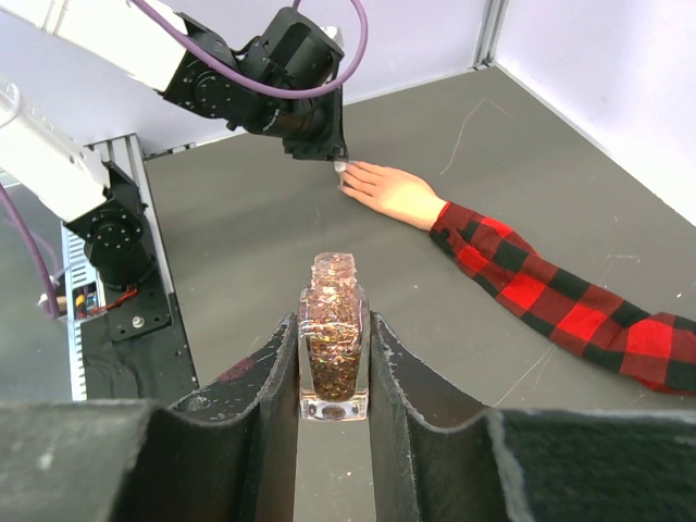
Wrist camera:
If I'm looking through this camera, how far away is the surface at (472, 362)?
A. 32.1 cm
B. 48.6 cm

B.

Assess if the surface at (56, 28) is at a larger distance from the camera than the surface at (206, 438).
A. Yes
B. No

A.

What is the distance between the camera and the surface at (336, 483)?
A. 41.3 cm
B. 66.3 cm

A.

